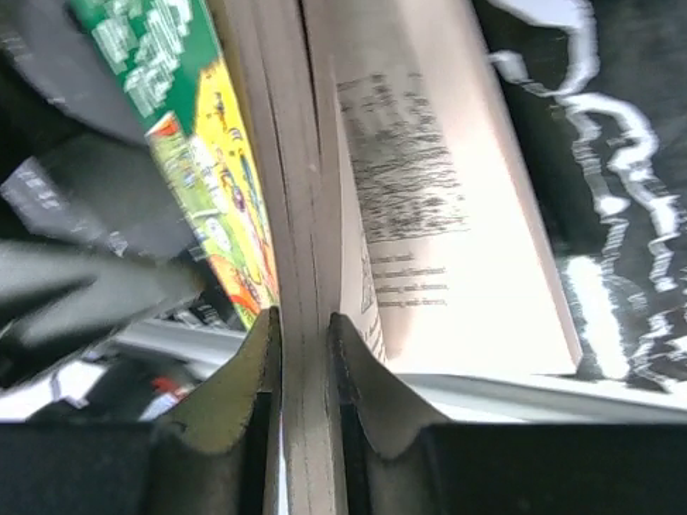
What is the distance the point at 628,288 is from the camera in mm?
206

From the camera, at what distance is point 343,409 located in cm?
8.4

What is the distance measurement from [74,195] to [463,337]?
0.198 meters

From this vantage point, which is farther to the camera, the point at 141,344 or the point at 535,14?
the point at 141,344

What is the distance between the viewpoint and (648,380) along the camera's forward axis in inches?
9.25

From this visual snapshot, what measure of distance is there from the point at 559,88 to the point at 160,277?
144mm

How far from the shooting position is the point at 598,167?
17.7 centimetres

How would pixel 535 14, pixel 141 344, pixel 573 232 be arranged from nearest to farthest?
pixel 535 14 < pixel 573 232 < pixel 141 344

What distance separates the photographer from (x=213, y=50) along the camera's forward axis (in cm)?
14.3

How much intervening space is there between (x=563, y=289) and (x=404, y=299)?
6.2cm

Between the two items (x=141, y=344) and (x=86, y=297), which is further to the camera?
(x=141, y=344)

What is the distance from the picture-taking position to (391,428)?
0.245 feet

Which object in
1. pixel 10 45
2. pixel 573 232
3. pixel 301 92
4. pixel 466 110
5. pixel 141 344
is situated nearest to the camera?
pixel 301 92

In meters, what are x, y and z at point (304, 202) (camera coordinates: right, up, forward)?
(-0.009, 0.013, 0.129)

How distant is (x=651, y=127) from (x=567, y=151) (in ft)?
0.080

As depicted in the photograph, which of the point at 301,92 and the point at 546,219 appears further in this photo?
the point at 546,219

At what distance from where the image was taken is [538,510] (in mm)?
32

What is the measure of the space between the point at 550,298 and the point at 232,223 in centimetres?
11.8

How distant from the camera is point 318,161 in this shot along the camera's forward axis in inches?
5.14

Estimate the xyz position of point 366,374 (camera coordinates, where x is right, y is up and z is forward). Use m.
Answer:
(0.004, -0.021, 0.099)

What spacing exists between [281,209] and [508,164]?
89 mm

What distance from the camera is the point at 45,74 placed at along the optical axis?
0.942ft

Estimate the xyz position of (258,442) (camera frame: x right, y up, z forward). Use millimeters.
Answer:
(-12, -27, 79)
